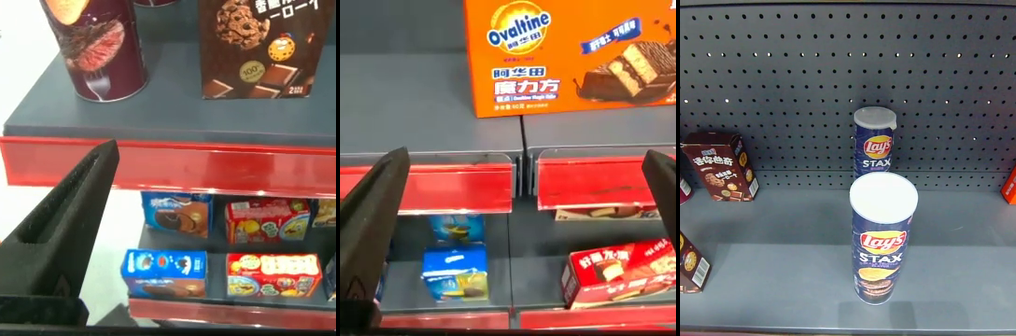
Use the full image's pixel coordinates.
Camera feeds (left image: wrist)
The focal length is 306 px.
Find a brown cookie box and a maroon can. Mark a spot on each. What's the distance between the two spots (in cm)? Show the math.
Brown cookie box: at (260, 47), depth ≈ 21.1 cm
Maroon can: at (99, 47), depth ≈ 21.4 cm
Gap in the image plane ≈ 11.3 cm
Depth gap = 21.4 - 21.1 = 0.3 cm
Total distance = √(gap in the image plane² + depth gap²) = √(11.3² + 0.3²) = 11.3 cm
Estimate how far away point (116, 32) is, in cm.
21.1
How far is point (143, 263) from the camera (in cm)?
48.1
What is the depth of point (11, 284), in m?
0.066
